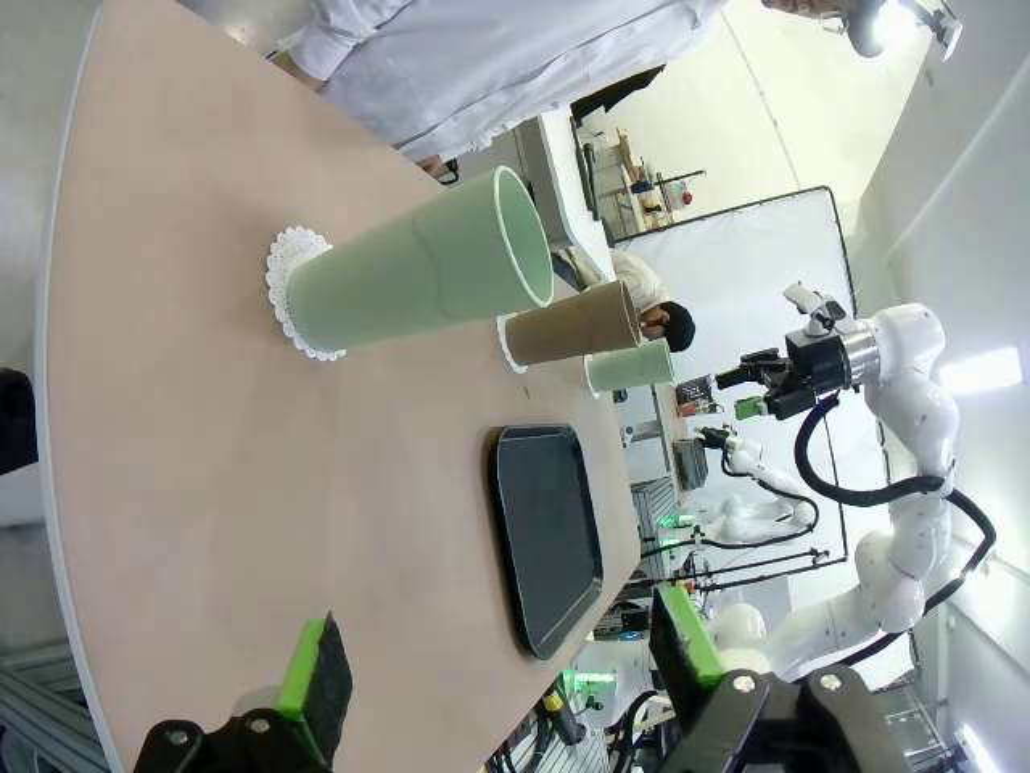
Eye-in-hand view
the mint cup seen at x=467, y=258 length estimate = 17.1 cm
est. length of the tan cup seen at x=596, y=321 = 16.2 cm
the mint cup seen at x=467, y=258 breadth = 7.1 cm
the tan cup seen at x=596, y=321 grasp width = 6.7 cm
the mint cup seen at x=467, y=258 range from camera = 30.6 cm
